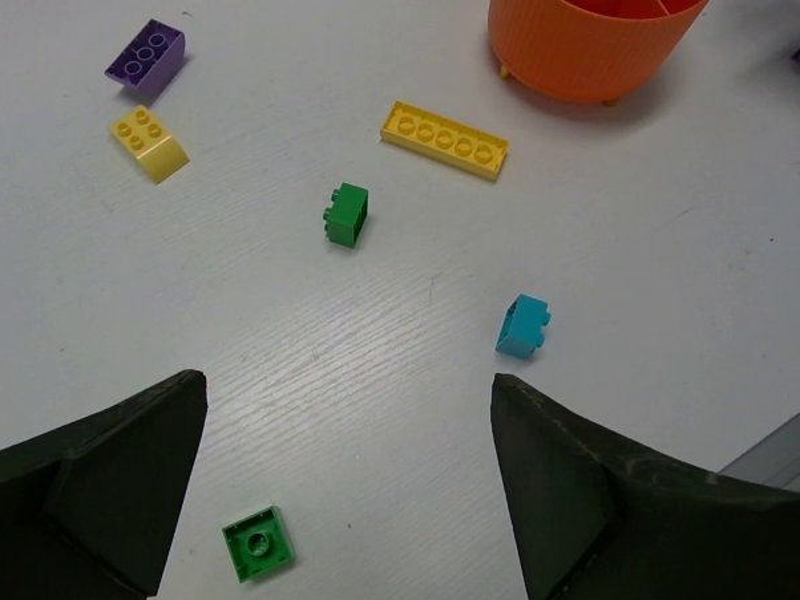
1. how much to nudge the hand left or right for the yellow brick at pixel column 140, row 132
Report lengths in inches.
Left: 6.5 in
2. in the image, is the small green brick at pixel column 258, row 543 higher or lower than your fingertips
Lower
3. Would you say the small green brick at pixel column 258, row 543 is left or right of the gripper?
Left
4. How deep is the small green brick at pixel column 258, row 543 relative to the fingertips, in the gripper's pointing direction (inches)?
Around 0.4 in
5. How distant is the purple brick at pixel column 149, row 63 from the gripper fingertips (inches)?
Around 15.0 in
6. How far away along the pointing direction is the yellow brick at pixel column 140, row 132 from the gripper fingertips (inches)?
Around 10.8 in
